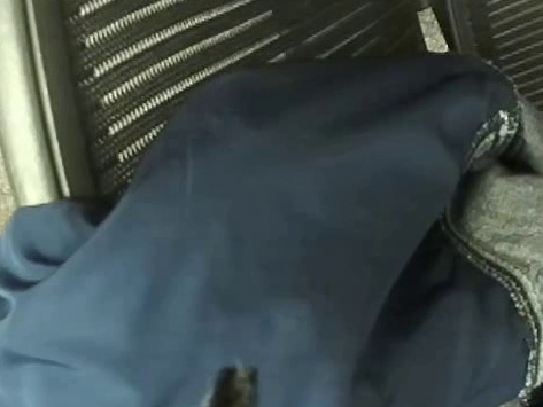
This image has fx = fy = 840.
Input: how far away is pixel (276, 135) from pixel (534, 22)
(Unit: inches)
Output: Approximately 22.9 inches
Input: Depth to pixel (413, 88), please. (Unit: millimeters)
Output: Approximately 352 millimeters
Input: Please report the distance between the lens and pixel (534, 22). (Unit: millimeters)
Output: Approximately 803 millimeters
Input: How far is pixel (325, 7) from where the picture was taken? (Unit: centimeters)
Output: Approximately 46.8 centimeters
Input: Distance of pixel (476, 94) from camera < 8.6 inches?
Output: Nope
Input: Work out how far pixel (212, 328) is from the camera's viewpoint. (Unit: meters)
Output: Approximately 0.276 meters
